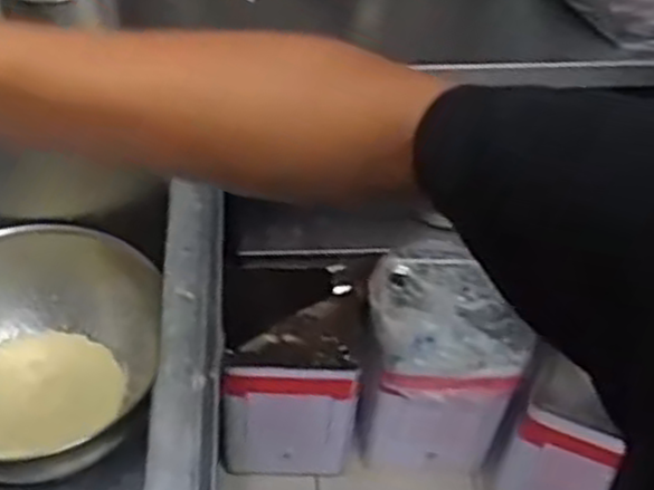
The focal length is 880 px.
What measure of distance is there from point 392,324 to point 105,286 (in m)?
0.512

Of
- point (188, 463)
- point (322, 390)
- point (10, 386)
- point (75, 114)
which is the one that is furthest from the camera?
point (322, 390)

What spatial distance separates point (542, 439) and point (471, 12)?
0.668 meters

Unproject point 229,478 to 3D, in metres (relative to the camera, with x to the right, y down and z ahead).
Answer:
(-0.185, 0.441, 1.631)

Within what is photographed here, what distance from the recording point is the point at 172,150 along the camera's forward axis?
36.7 centimetres

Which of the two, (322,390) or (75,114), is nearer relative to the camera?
(75,114)

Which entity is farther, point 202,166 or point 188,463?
point 188,463

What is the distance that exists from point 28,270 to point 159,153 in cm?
87.8

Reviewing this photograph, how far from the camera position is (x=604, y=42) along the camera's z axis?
129.4 cm

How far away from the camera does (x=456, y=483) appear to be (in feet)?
5.475

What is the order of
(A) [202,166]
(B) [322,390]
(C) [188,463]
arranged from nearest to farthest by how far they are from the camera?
(A) [202,166]
(C) [188,463]
(B) [322,390]

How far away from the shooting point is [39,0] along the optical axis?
106.6cm

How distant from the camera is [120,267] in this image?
119.6 centimetres

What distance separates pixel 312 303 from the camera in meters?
1.584

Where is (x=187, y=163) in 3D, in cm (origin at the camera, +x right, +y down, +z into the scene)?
(-6.1, -3.5, 37.5)

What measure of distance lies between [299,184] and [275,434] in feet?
4.071

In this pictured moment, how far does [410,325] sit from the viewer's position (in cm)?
149.1

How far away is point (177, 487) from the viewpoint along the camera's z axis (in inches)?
30.96

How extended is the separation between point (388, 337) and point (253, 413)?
0.285 m

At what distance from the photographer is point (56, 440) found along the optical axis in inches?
44.24

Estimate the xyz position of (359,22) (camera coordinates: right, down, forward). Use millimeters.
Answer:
(47, -351, 1417)

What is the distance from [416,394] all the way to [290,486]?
0.330 metres
